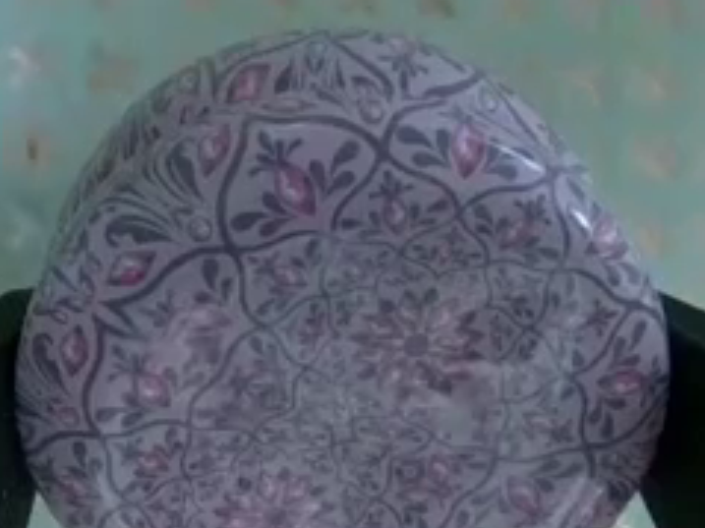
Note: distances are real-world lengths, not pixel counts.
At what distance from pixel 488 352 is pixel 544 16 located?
0.665 feet

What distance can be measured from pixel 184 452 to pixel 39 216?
54 millimetres

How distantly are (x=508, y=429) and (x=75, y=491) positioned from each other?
4.2 centimetres

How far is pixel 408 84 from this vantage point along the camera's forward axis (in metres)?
0.09

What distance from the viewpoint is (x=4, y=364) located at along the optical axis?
87 millimetres

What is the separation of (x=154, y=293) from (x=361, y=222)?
20 millimetres

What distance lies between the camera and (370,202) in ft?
0.28

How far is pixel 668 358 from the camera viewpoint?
0.10 meters

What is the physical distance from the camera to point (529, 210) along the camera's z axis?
0.09 metres

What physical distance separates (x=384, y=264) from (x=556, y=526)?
0.03 metres

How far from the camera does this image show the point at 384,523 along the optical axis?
9.9 cm

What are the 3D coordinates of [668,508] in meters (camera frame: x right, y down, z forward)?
(0.031, 0.024, 0.100)

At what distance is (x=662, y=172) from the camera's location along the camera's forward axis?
0.952 ft

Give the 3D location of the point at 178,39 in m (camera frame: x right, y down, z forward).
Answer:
(-0.024, -0.031, 0.131)

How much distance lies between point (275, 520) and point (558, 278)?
0.04 metres

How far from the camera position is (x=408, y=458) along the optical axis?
0.10 m

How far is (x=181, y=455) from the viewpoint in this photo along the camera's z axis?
0.304 ft

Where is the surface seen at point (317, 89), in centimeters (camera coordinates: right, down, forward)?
(-0.3, -1.6, 8.7)
